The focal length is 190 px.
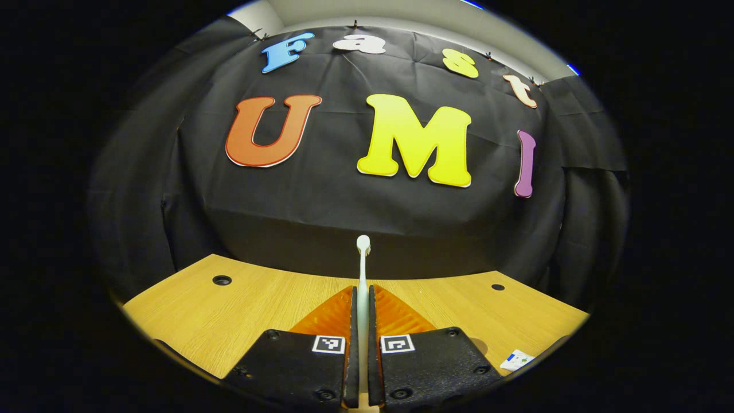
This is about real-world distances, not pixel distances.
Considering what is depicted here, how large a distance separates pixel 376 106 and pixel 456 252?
1.790ft

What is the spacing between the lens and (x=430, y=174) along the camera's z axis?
0.461 m

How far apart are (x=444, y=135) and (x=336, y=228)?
42.6 centimetres

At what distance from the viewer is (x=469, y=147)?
46.8 cm

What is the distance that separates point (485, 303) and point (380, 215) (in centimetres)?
39.8

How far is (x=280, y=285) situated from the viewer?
0.367 meters

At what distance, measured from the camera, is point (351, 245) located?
45.6 cm

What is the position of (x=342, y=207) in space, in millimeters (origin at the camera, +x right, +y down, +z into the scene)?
(-57, -7, 448)

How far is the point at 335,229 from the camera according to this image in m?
0.445

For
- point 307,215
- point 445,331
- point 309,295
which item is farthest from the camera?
point 307,215

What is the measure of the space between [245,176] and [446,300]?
0.646m

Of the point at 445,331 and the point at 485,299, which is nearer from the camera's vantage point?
the point at 445,331

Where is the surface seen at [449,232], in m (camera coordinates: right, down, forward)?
(0.241, 0.070, 0.480)

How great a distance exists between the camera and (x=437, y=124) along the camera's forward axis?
1.502 ft

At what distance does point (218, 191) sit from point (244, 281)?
0.293 m

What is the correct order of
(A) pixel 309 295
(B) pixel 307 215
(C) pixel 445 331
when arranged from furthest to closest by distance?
(B) pixel 307 215, (A) pixel 309 295, (C) pixel 445 331

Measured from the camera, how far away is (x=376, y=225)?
0.453m

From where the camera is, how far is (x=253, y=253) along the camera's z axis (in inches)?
17.20

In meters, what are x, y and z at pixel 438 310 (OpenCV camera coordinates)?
(0.169, 0.259, 0.337)

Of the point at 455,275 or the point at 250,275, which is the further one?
the point at 455,275

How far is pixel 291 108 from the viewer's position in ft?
1.426

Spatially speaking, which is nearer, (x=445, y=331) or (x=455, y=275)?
(x=445, y=331)

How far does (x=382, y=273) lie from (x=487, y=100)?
2.702 ft
